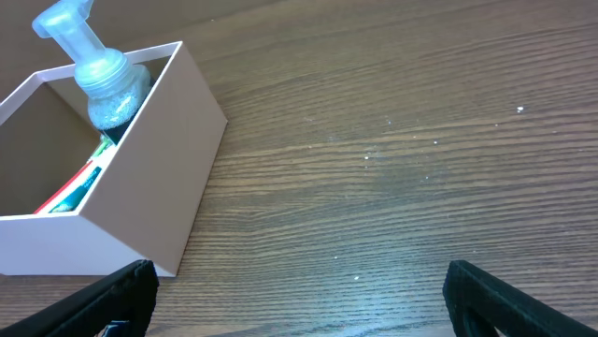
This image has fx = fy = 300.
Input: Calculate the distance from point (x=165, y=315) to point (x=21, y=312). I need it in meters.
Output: About 0.143 m apart.
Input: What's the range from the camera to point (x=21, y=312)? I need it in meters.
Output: It's about 0.259 m away.
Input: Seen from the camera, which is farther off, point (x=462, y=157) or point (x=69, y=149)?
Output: Point (x=69, y=149).
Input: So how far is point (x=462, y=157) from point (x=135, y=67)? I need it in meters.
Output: Just about 0.288 m.
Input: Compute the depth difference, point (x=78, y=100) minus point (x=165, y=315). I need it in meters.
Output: Estimated 0.128 m.
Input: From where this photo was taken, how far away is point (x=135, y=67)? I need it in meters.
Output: Looks like 0.259 m.
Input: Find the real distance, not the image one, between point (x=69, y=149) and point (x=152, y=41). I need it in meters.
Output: About 0.313 m, straight-line.
